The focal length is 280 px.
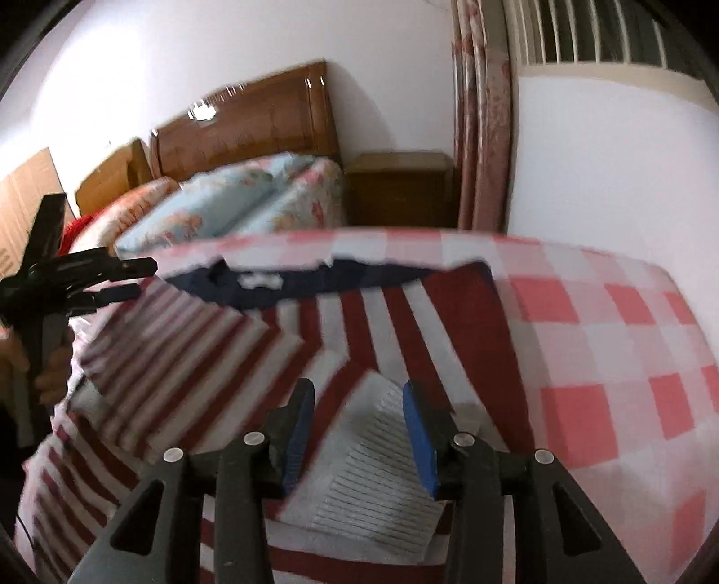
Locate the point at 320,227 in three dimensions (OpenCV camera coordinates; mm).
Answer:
(-145, -341, 1100)

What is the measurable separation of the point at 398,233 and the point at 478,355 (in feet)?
0.536

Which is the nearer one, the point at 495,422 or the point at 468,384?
the point at 495,422

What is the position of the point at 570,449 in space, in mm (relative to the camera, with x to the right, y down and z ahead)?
(118, 77, 103)

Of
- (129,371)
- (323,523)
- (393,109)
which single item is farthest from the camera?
(393,109)

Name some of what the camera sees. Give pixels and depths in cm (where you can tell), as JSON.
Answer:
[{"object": "striped sweater", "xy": [360, 324], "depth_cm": 18.2}, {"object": "checked bed cover", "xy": [607, 337]}]

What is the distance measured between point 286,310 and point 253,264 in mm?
102

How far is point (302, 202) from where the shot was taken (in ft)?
3.264

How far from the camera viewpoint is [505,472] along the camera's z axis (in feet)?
0.208

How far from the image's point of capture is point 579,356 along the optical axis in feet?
0.466

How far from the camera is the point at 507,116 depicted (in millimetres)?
734

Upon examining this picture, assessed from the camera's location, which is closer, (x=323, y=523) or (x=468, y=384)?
(x=323, y=523)

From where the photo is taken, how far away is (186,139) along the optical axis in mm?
1377

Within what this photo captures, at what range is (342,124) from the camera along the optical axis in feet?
4.286

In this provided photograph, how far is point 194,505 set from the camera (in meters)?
0.052

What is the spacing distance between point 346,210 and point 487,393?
1.350 meters

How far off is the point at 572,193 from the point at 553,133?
0.680ft

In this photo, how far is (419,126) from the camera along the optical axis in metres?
1.225
